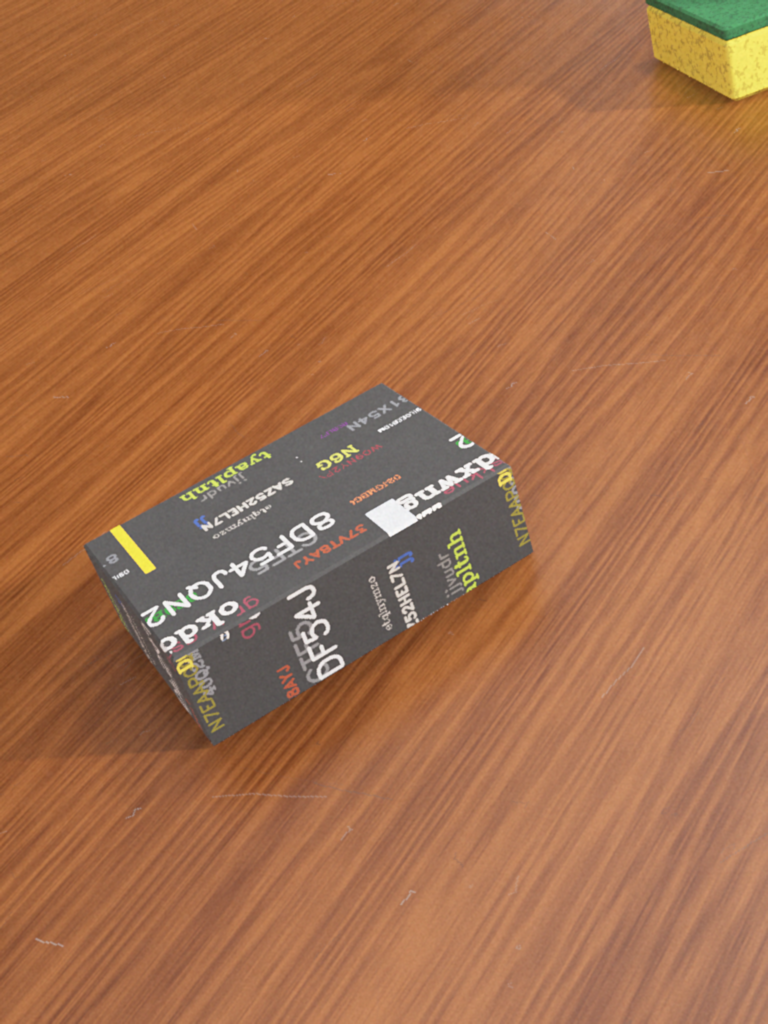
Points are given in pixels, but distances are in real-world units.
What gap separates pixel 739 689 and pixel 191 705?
13.7cm

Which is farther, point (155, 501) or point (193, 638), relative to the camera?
point (155, 501)

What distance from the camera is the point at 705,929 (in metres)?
0.27

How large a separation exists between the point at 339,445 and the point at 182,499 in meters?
0.05

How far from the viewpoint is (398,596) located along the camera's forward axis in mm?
367

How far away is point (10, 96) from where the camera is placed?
96.2 centimetres

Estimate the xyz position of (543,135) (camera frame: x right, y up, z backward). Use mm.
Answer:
(74, 174, -634)

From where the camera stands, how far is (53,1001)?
304 millimetres

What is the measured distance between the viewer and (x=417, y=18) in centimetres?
84.3

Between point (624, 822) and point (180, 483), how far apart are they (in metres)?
0.22

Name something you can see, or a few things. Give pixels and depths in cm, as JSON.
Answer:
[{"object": "box", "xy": [309, 555], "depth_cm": 35.9}]

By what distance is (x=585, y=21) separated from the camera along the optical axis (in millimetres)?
750

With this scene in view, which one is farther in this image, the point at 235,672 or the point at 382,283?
the point at 382,283

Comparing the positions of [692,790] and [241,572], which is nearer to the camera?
[692,790]

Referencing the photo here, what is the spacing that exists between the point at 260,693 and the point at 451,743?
0.05 meters

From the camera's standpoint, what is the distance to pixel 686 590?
14.02 inches

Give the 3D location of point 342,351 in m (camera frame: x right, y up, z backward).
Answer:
(-0.016, 0.060, -0.516)

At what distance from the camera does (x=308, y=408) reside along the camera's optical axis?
0.49 meters
